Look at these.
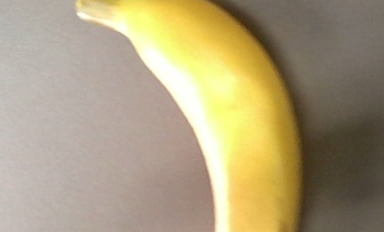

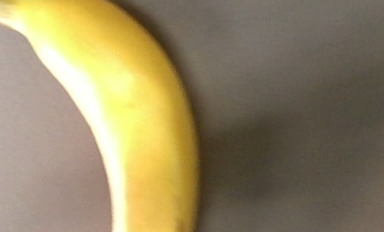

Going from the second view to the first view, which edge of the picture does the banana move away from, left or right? Left.
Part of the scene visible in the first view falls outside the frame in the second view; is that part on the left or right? Left.
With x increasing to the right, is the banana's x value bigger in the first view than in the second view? Yes.
